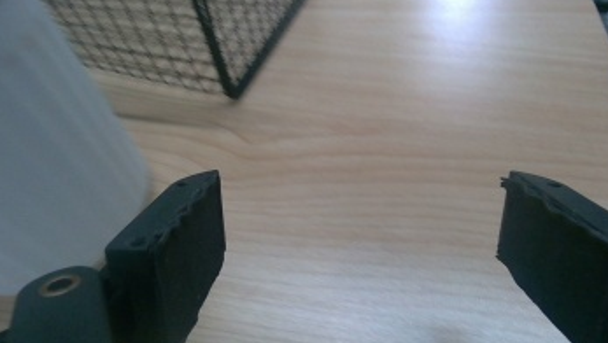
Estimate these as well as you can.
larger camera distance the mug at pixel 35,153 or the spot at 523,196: mug at pixel 35,153
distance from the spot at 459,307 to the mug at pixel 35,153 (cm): 15.0
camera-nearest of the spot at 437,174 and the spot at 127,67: spot at 437,174
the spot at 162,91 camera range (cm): 23.7
